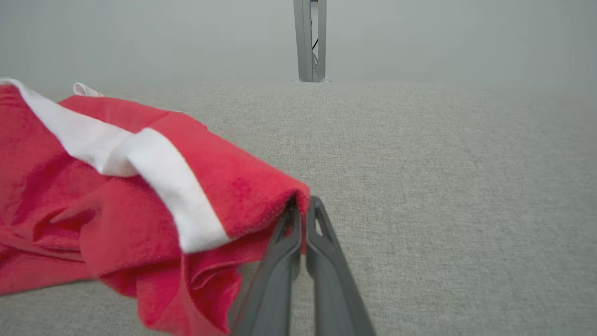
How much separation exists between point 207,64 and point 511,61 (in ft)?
2.338

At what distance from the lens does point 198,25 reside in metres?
0.584

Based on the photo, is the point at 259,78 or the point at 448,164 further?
the point at 259,78

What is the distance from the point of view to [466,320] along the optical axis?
0.120 meters

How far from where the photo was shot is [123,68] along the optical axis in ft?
2.215

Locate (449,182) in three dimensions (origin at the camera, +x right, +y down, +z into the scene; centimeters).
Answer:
(11.5, 1.1, 18.8)

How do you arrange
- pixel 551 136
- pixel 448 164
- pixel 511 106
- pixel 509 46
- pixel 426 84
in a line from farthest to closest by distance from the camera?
pixel 509 46 → pixel 426 84 → pixel 511 106 → pixel 551 136 → pixel 448 164

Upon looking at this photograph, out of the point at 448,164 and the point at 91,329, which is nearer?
the point at 91,329

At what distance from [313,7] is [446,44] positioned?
0.299 meters

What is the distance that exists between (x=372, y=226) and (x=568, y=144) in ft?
0.733

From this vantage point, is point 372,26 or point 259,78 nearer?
point 372,26

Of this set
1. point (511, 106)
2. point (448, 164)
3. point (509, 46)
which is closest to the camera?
point (448, 164)

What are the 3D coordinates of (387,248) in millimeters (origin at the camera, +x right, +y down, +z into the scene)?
(55, 49, 150)

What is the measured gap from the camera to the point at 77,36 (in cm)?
63.0

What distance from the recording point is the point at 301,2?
0.535 m

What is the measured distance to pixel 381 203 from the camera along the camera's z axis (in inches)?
6.87

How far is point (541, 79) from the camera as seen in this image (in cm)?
55.6

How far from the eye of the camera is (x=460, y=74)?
1.906 feet

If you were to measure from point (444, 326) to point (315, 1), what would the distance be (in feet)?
1.985

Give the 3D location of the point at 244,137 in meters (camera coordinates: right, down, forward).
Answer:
(-0.053, -0.030, 0.241)

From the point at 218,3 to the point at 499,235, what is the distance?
25.12 inches

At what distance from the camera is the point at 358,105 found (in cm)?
28.5

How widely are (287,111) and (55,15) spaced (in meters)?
0.740
